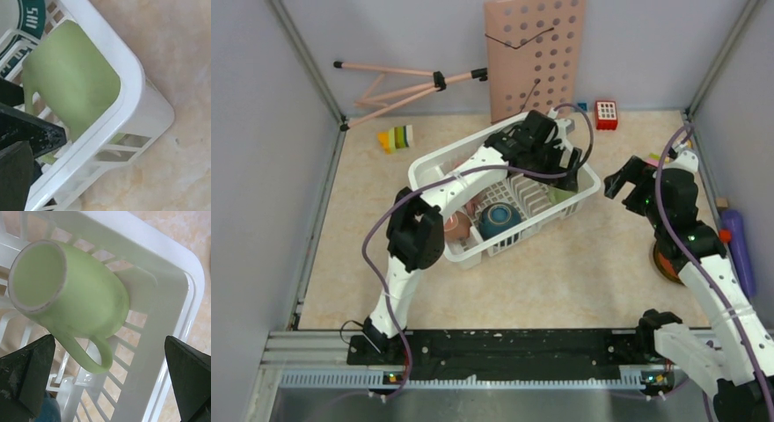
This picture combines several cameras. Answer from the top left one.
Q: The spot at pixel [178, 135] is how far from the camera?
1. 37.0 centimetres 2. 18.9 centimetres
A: 1
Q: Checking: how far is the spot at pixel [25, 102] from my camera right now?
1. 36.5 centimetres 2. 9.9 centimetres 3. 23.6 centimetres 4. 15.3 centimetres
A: 1
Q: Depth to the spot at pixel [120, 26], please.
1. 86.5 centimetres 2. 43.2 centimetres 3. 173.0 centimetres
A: 2
